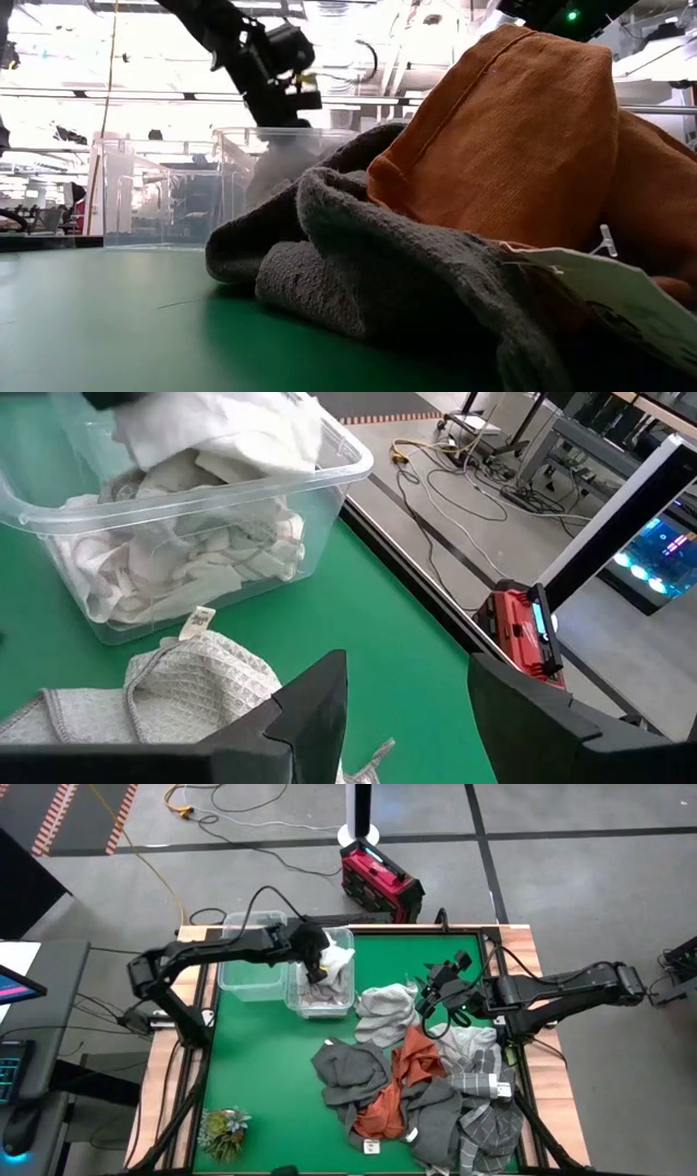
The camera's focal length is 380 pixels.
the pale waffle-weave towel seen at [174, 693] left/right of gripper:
left
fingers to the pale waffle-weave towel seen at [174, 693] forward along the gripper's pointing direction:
11.9 centimetres
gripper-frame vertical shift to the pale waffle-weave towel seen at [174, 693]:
down: 9.2 centimetres
